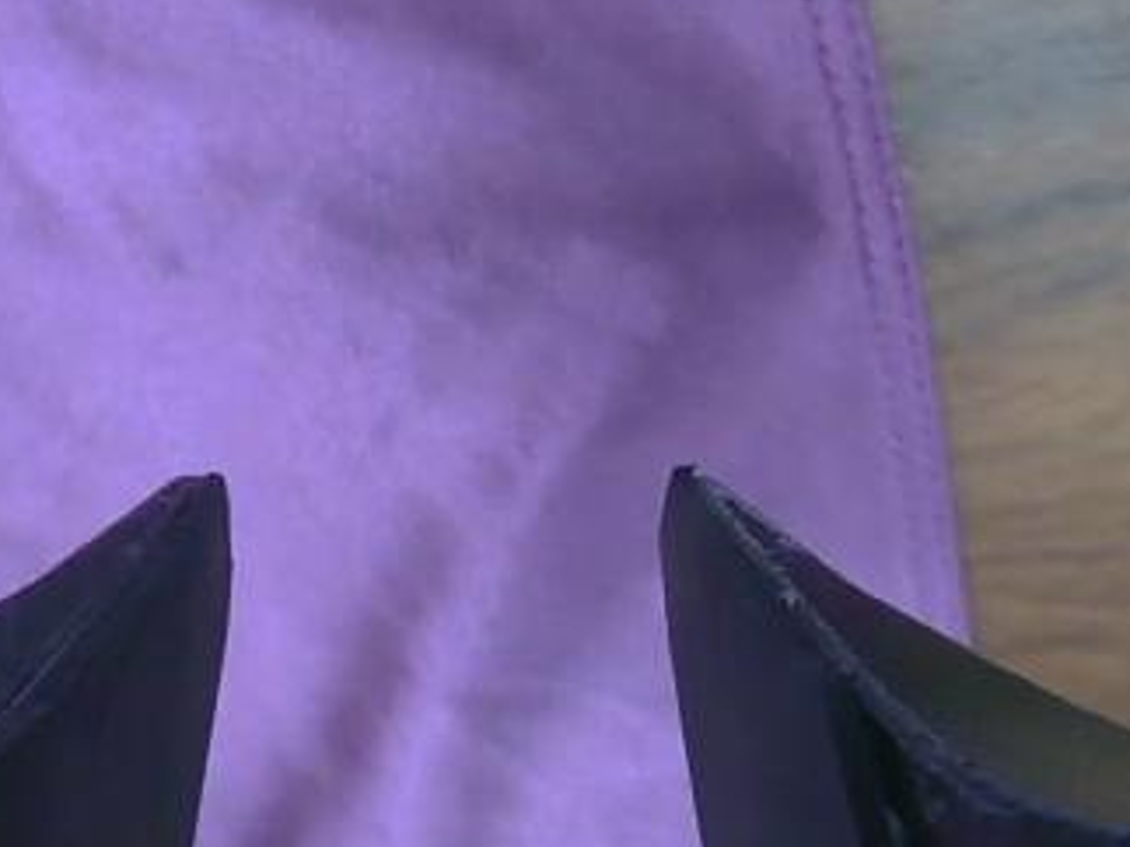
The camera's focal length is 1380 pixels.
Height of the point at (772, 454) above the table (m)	0.000
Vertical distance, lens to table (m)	0.164
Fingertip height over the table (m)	0.042
